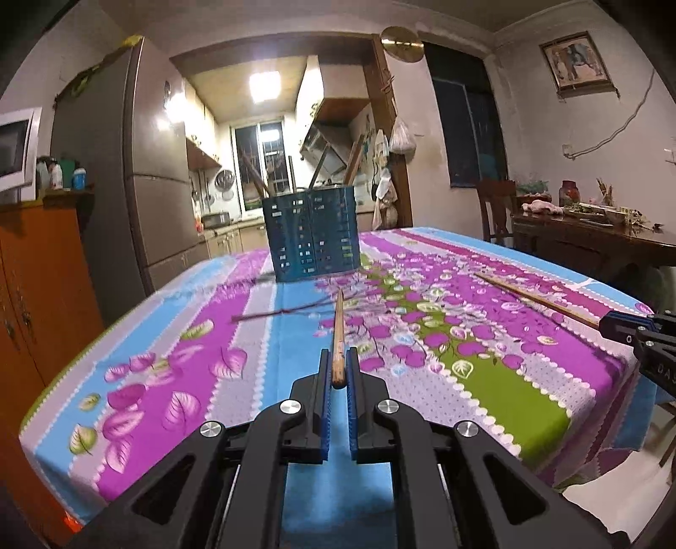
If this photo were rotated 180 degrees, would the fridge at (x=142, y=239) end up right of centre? Yes
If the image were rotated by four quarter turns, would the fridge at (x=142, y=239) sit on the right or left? Left
